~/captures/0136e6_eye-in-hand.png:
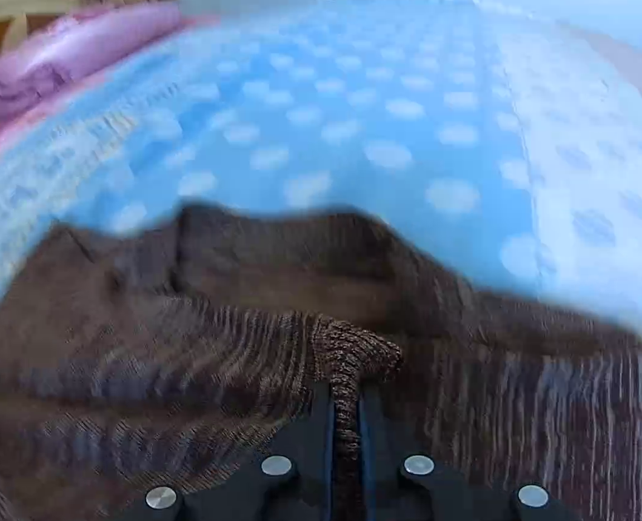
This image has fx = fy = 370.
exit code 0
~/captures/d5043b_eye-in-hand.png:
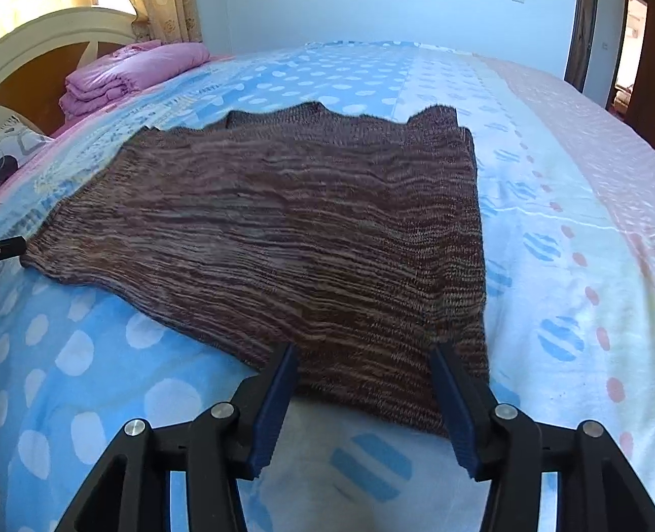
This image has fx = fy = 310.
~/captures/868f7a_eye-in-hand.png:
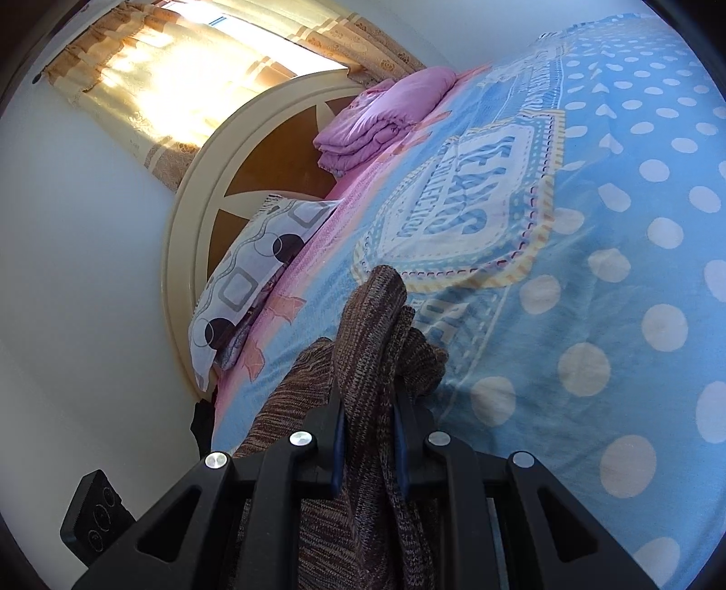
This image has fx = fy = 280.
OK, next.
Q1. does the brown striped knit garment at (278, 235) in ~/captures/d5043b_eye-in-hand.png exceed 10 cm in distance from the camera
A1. yes

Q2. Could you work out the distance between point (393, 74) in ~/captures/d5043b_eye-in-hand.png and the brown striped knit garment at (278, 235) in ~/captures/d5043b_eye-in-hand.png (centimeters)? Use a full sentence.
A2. Taking depth into account, point (393, 74) in ~/captures/d5043b_eye-in-hand.png and the brown striped knit garment at (278, 235) in ~/captures/d5043b_eye-in-hand.png are 44.8 cm apart.

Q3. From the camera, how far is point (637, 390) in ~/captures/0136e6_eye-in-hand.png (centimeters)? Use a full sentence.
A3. The z-distance from the camera to point (637, 390) in ~/captures/0136e6_eye-in-hand.png is 8.6 cm.

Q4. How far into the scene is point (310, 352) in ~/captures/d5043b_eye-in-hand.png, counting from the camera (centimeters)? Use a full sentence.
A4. From the lens, point (310, 352) in ~/captures/d5043b_eye-in-hand.png is about 11.6 cm away.

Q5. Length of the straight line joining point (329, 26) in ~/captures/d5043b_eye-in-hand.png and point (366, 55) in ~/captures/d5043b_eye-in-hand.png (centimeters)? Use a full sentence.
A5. Point (329, 26) in ~/captures/d5043b_eye-in-hand.png and point (366, 55) in ~/captures/d5043b_eye-in-hand.png sit about 124.6 cm from each other.

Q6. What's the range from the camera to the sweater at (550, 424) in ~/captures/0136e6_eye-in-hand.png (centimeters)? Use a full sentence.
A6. Measured from the camera, the sweater at (550, 424) in ~/captures/0136e6_eye-in-hand.png is 8.9 cm away.

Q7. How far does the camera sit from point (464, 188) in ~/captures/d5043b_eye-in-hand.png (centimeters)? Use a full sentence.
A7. From the lens, point (464, 188) in ~/captures/d5043b_eye-in-hand.png is about 16.7 cm away.

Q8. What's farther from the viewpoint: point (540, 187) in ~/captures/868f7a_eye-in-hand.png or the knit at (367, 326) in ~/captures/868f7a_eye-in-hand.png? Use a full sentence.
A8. Measured from the camera, the farther of point (540, 187) in ~/captures/868f7a_eye-in-hand.png and the knit at (367, 326) in ~/captures/868f7a_eye-in-hand.png is point (540, 187) in ~/captures/868f7a_eye-in-hand.png.

